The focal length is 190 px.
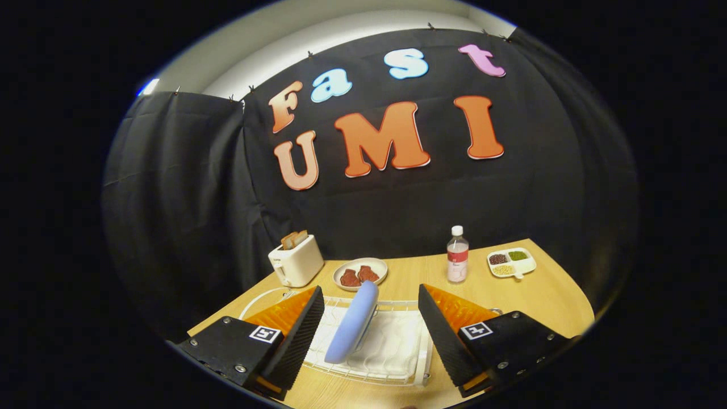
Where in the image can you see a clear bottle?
[458,255]

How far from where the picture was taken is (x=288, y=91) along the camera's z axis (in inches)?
28.97

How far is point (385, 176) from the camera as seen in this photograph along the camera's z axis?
70.7 centimetres

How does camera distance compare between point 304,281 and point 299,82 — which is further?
point 299,82

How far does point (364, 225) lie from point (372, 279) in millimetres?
302

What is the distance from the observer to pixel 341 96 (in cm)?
66.9

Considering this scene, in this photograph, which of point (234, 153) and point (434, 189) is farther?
point (234, 153)

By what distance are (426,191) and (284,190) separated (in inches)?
26.98

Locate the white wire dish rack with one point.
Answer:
(392, 363)

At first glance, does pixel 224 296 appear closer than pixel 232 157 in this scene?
Yes

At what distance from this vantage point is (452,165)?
616 mm

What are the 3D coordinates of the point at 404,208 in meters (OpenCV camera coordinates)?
(0.136, -0.015, 0.715)

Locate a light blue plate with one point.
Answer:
[353,322]

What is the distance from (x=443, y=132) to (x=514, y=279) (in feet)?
2.01

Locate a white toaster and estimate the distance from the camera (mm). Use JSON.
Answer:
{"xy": [295, 261], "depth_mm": 542}

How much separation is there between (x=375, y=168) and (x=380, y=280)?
472 mm

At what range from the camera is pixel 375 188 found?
732mm

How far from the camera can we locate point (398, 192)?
70.6 centimetres

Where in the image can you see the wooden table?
[545,296]

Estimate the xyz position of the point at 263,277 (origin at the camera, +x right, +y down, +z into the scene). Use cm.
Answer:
(-60.1, 42.6, 87.5)

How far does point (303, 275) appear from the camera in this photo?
0.56m

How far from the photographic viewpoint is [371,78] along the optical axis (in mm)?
605
